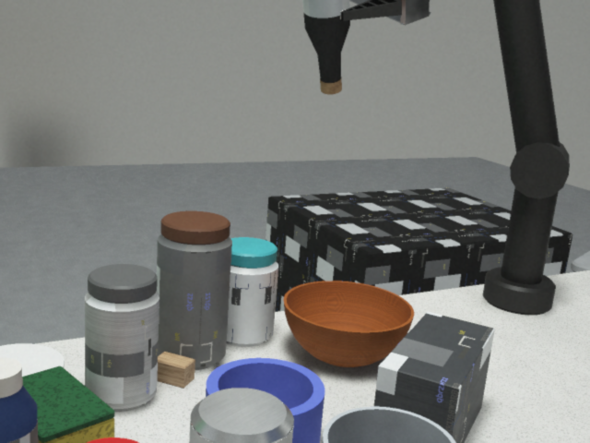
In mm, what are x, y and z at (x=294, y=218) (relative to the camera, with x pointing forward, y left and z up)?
(1869, 1, 8)

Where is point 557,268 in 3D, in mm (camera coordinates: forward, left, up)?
(1885, -694, -123)

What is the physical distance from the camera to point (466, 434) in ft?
1.964

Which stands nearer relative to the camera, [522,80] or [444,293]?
[522,80]

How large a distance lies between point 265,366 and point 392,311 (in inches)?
8.02

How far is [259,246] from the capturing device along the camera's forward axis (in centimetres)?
73.0

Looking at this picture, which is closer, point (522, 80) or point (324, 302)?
point (324, 302)

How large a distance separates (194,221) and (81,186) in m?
3.968

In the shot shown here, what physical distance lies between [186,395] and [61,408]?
4.69 inches

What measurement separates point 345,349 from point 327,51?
43.6 centimetres

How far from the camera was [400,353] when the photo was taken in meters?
0.567

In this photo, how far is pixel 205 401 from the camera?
1.213 ft

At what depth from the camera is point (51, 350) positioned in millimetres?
685

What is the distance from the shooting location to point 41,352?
68.0 centimetres

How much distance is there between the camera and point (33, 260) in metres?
3.118

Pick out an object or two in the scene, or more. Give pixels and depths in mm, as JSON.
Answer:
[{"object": "jar", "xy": [194, 285], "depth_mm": 647}]

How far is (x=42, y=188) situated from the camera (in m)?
4.309

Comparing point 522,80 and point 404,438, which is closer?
point 404,438
